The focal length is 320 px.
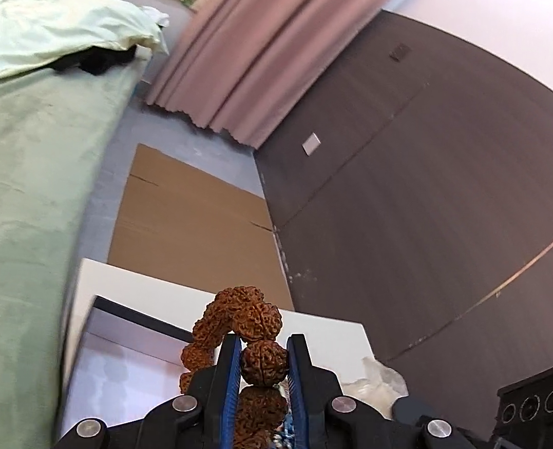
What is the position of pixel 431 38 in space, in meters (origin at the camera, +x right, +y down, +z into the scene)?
(0.667, -0.820, 1.072)

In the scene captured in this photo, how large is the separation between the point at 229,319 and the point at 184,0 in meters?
1.647

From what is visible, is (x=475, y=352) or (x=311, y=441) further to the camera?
(x=475, y=352)

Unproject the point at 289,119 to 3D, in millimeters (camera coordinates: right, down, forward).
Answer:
(76, -596, 1717)

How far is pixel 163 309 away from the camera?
0.297 meters

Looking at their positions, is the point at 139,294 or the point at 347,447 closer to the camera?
the point at 347,447

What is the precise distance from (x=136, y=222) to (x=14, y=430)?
0.885 meters

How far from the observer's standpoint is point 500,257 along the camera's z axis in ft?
2.154

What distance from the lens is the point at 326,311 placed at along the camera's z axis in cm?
104.8

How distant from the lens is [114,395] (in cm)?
20.1

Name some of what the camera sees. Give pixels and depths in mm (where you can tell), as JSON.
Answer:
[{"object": "white table", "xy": [325, 333], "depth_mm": 441}, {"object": "brown seed-bead bracelet", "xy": [238, 321]}]

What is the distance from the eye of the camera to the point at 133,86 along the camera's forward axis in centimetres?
63.0

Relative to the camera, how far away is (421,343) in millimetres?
741

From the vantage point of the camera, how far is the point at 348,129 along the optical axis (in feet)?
4.282

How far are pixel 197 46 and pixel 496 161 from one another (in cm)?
131.8

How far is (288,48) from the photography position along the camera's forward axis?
141.3 centimetres

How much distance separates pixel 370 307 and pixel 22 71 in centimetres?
105.2

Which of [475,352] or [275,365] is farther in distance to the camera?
[475,352]
